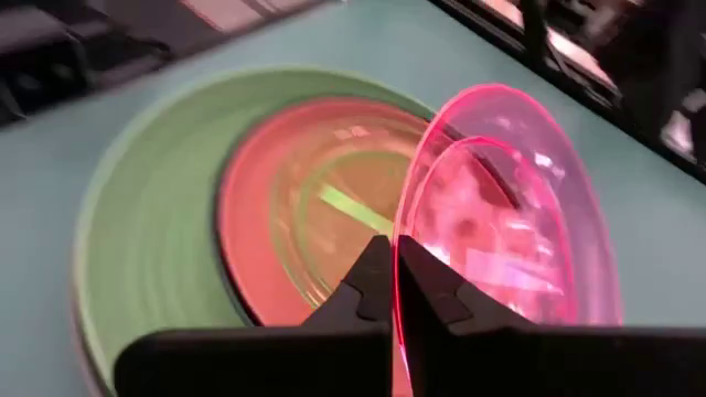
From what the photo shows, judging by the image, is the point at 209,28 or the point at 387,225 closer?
the point at 387,225

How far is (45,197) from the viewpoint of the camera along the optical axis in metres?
0.19

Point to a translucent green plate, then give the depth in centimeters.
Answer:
(343, 204), 21.8 centimeters

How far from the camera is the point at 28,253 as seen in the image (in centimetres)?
17.7

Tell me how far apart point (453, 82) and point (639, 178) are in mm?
227

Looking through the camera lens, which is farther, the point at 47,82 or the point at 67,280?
the point at 47,82

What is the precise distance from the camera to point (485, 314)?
6.1cm

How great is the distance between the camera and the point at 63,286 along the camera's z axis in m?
0.17

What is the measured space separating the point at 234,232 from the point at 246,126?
0.09 m

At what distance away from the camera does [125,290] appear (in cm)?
15.4

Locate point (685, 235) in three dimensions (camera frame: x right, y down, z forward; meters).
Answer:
(0.329, 0.035, 0.351)

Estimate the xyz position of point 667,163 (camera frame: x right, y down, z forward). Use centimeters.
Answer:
(37.5, -4.3, 42.3)

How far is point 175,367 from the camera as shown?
36 millimetres

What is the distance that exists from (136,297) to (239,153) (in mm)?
87

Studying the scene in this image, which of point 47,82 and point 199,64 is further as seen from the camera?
point 199,64

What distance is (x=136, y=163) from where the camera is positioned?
0.19m

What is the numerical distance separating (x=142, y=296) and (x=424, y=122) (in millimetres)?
203

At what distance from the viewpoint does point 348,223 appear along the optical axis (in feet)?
0.69
